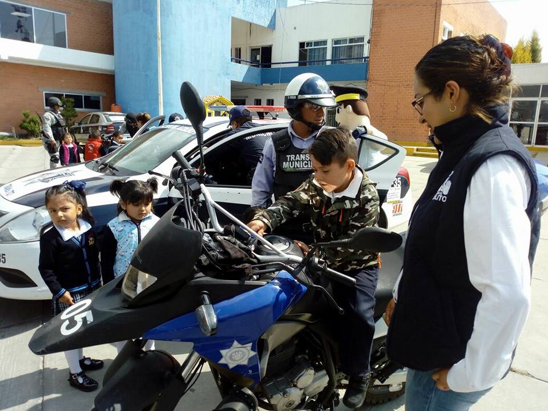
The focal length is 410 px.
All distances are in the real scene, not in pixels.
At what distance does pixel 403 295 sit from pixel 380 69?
826 inches

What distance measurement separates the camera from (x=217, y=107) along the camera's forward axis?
37.2 feet

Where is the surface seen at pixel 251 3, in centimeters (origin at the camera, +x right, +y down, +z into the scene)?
(-126, -1130, 2314)

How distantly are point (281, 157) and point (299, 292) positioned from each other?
56.6 inches

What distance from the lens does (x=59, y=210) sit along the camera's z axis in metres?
2.61

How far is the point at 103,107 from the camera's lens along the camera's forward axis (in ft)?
71.3

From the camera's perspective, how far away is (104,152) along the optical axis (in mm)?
7473

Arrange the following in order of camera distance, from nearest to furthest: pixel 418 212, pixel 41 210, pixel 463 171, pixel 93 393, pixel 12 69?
pixel 463 171
pixel 418 212
pixel 93 393
pixel 41 210
pixel 12 69

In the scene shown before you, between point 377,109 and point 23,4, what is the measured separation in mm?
17374

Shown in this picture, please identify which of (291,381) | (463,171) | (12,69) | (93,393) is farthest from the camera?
(12,69)

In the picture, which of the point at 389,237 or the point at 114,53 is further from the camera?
the point at 114,53

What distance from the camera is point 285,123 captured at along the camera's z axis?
446cm

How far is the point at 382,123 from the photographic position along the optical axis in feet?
68.5

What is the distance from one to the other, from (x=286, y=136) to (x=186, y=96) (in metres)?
1.25

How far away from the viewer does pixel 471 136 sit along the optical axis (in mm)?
1260

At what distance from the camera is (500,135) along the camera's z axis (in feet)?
3.92

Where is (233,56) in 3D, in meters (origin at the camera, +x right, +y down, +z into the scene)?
(-2.58, -9.55, 26.61)

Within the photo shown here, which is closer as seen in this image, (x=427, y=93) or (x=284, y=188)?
(x=427, y=93)

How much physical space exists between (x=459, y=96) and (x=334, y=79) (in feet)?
73.7

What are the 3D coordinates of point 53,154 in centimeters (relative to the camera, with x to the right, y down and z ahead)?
(-430, -99, 810)

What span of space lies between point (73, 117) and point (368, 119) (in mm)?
17766

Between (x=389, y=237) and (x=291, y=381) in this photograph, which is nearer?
(x=389, y=237)

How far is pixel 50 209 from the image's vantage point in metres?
2.61
